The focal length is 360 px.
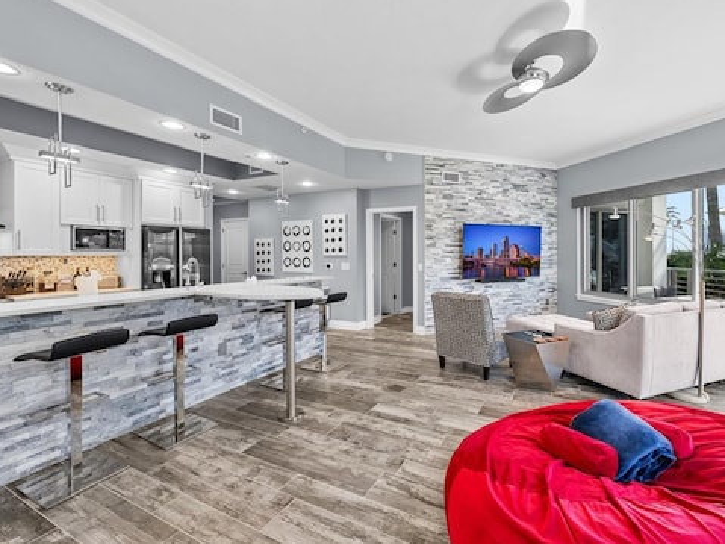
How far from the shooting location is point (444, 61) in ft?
9.83

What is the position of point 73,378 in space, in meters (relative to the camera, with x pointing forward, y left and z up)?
(2.21, 1.59, -0.59)

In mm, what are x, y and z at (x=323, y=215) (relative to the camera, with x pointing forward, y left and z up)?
(6358, 630, 980)

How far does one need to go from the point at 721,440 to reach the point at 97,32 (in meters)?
4.40

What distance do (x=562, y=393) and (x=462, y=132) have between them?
11.4ft

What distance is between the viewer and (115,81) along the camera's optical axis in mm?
2730

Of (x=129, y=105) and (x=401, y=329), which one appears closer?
(x=129, y=105)

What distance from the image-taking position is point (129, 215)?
4922mm

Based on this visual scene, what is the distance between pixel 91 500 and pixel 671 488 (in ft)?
9.05

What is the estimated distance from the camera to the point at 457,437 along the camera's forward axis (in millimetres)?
2472

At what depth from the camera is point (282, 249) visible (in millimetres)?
6829

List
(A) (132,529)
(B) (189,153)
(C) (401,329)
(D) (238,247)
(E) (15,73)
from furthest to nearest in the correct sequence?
(D) (238,247) → (C) (401,329) → (B) (189,153) → (E) (15,73) → (A) (132,529)

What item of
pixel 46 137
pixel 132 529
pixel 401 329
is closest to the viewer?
pixel 132 529

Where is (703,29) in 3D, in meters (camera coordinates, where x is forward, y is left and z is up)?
(2.39, -2.55, 1.81)

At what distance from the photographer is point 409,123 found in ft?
14.8

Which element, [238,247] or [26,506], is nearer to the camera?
[26,506]

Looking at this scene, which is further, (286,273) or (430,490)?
(286,273)

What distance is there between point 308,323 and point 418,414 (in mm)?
1892

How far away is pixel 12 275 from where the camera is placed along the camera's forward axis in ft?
14.2

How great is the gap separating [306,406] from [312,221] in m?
3.96

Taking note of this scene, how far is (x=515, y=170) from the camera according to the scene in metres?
6.03

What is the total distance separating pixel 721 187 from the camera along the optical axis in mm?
3902

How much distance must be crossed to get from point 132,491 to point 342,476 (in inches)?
43.9
